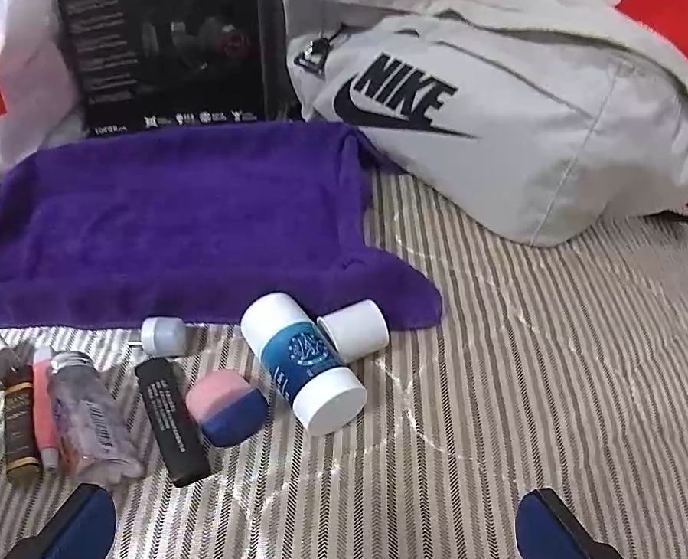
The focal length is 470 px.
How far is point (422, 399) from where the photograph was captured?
0.248m

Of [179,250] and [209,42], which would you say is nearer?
[179,250]

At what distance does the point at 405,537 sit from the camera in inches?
7.50

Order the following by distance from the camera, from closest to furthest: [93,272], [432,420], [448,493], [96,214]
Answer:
[448,493] → [432,420] → [93,272] → [96,214]

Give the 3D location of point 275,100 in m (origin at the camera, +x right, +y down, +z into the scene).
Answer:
(-0.070, -0.193, 0.476)

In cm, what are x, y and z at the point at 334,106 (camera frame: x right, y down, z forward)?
(-0.7, -15.7, 40.6)

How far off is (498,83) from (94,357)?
1.059ft

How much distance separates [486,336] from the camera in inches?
11.04

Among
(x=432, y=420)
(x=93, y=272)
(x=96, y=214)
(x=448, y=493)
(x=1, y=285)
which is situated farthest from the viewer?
(x=96, y=214)

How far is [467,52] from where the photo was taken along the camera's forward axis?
12.35 inches

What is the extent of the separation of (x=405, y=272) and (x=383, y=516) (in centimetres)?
13.9

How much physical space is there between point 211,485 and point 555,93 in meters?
0.310

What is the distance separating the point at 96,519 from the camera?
86 millimetres

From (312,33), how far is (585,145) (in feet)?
0.910

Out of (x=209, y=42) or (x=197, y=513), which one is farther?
(x=209, y=42)

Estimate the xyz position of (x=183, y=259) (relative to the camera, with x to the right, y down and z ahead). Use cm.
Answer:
(-11.3, -1.6, 32.1)

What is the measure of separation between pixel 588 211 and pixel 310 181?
0.737 feet

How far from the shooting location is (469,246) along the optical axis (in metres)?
0.345

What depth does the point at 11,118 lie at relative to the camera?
0.386 m

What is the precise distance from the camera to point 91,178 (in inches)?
15.92

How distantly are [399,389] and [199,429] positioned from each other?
110 millimetres

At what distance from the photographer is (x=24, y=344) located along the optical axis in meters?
0.269

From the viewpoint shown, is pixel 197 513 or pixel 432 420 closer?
pixel 197 513
